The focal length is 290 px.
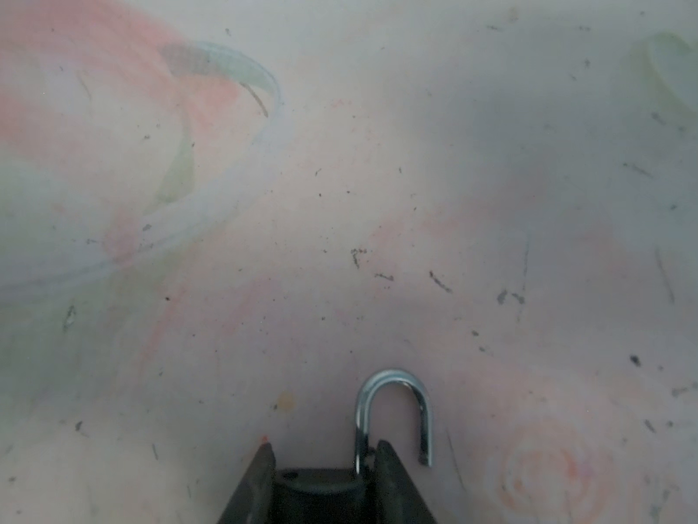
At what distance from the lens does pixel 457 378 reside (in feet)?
0.34

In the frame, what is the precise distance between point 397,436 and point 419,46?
0.14m

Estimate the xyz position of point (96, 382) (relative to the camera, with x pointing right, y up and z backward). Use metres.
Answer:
(-0.091, -0.040, -0.094)

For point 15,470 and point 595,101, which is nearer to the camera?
point 15,470

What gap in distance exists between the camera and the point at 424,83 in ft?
0.41

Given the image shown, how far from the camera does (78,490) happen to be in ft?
0.28

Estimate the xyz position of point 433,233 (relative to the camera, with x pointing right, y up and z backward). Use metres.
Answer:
(0.031, 0.009, -0.113)

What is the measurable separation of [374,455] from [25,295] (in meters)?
0.14

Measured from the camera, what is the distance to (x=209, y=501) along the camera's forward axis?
0.09 meters

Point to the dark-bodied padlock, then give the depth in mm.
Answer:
(320, 490), 76 mm

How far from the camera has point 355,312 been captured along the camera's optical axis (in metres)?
0.10

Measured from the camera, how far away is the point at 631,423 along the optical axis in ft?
0.34

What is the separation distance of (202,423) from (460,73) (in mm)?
158

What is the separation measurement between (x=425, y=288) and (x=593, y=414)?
6.6 cm

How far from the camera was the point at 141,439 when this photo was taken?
3.60 inches

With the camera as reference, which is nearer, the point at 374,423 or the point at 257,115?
the point at 374,423

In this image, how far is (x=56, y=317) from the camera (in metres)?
0.10

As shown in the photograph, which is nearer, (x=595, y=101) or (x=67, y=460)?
(x=67, y=460)
